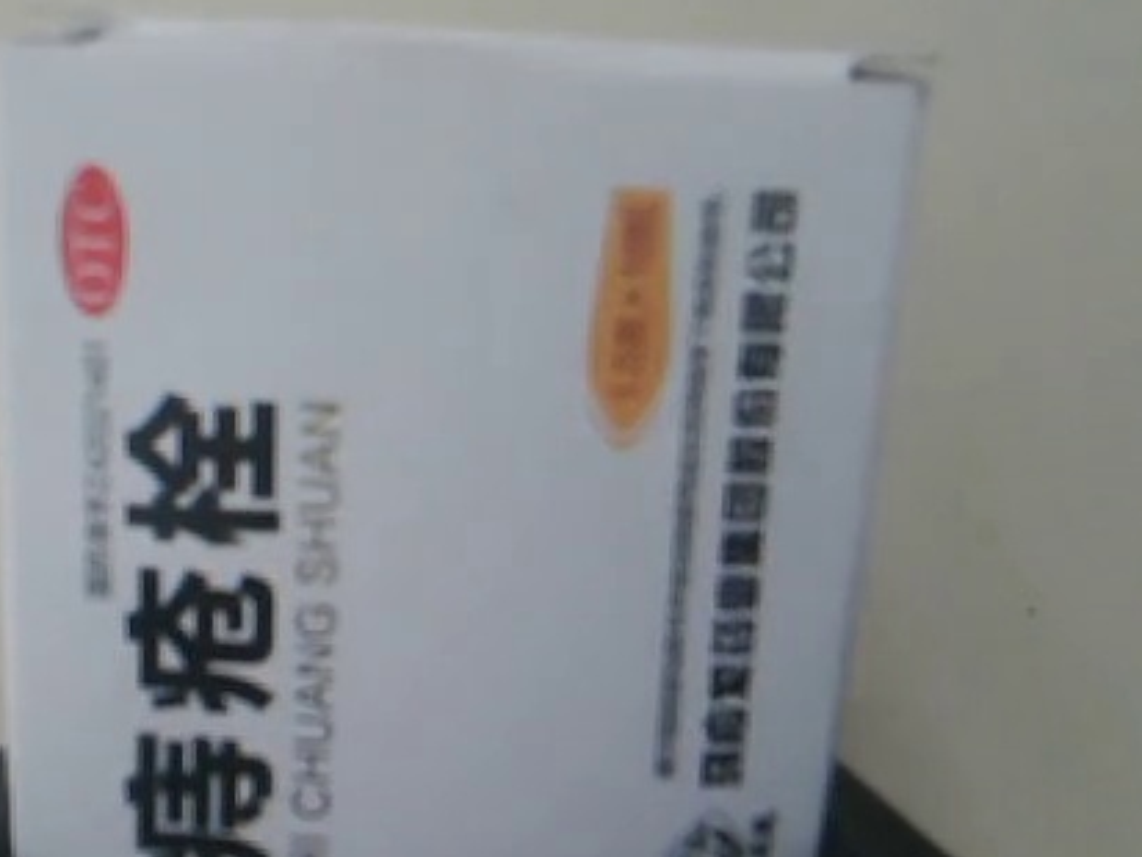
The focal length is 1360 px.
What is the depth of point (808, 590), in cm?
8.7
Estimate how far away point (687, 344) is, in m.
0.08
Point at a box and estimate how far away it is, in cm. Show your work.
Position in the image: (443, 363)
Edge pixels: (9, 605), (847, 605)
Size in the image = 847 - 9 = 838 px
True size ≈ 5.4 cm
Depth = focal length * true size / size in the image = 1360 * 5.4 / 838 = 8.8 cm
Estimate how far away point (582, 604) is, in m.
0.09
